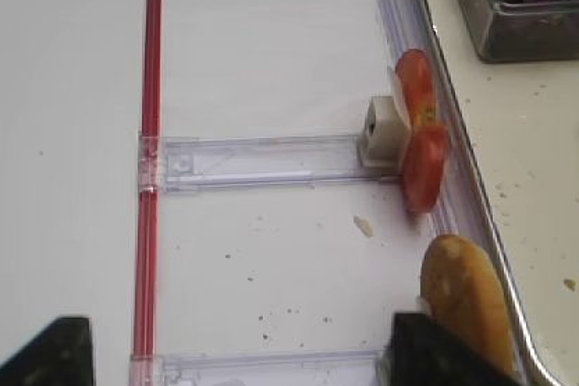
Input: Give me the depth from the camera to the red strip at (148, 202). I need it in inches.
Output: 15.5in.
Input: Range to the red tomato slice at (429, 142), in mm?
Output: 348mm.
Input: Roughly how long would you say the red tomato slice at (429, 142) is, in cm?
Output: 4.7cm.
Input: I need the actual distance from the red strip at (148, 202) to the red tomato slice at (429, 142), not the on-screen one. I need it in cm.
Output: 15.9cm.
